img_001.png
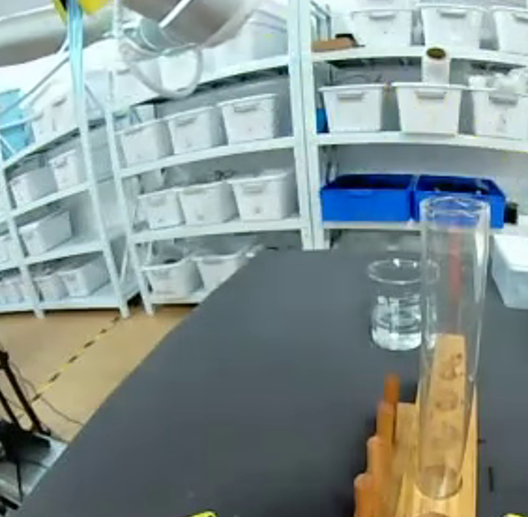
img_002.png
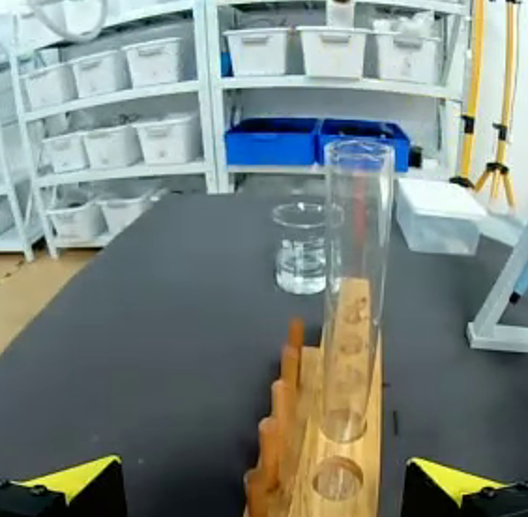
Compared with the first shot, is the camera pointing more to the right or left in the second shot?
right

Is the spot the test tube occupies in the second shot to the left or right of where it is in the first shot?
left

